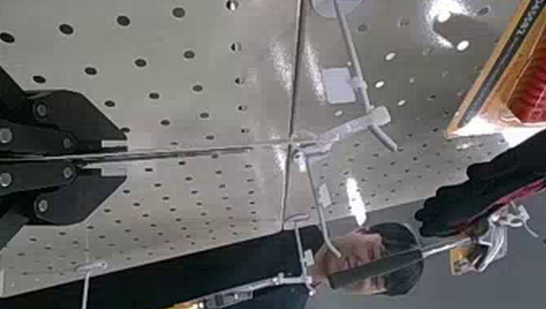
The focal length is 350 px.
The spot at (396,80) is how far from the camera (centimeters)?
That's 28.1 cm.
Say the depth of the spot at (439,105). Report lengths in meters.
Around 0.328 m.
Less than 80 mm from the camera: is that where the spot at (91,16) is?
no
